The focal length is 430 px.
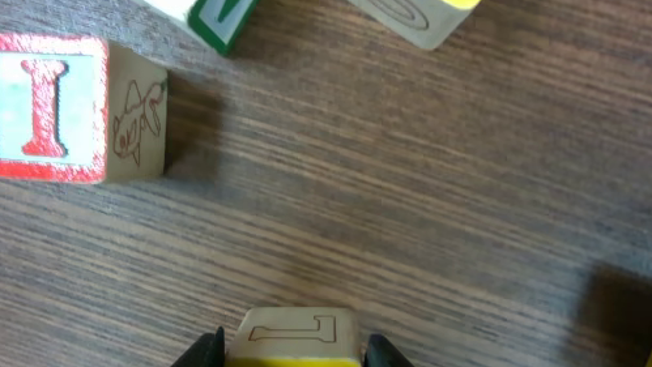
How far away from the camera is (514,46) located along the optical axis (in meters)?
0.111

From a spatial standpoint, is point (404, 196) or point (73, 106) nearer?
point (73, 106)

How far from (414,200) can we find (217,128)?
56mm

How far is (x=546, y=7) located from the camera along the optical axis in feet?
0.364

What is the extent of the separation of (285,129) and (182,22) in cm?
3.9

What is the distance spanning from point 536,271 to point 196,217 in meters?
0.092

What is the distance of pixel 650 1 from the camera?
0.111 meters

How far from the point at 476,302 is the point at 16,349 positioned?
0.134 metres

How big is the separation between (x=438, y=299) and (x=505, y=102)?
0.054 m

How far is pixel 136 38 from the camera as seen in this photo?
0.367 feet

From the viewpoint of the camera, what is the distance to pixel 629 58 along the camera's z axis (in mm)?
111

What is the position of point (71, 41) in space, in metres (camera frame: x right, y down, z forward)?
(-0.052, -0.029, 0.083)

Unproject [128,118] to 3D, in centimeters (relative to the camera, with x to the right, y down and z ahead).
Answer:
(-4.4, -1.5, 9.2)

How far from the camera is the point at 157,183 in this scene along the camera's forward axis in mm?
114

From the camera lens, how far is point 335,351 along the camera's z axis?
8.6 cm

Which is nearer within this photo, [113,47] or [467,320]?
[113,47]

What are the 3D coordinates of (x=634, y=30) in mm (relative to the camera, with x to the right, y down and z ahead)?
(76, -38, 111)

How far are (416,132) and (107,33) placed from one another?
0.087 metres

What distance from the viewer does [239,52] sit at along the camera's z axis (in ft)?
0.368

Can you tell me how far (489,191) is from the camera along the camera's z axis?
0.114m

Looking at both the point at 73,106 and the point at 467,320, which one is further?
the point at 467,320
